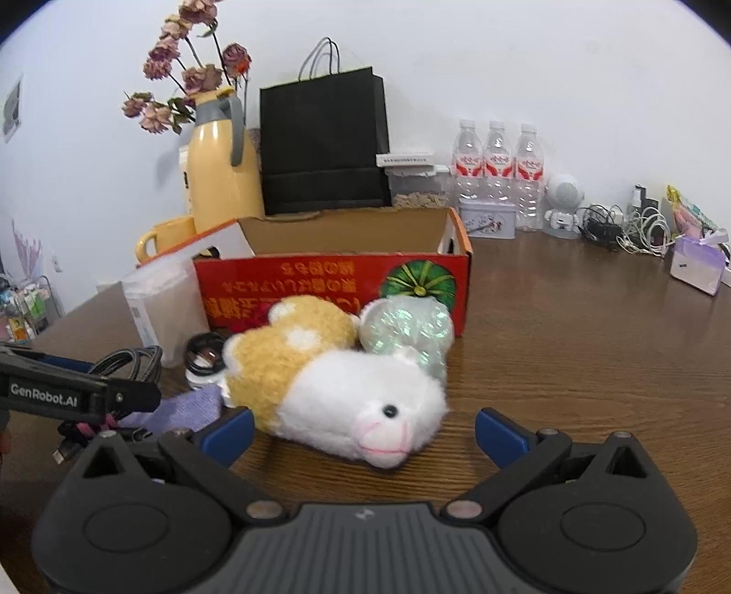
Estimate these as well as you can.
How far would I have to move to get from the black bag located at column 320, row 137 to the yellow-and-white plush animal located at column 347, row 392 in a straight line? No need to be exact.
Roughly 59cm.
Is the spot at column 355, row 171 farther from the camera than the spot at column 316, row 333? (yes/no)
yes
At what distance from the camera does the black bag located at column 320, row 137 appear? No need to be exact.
Estimated at 58cm.
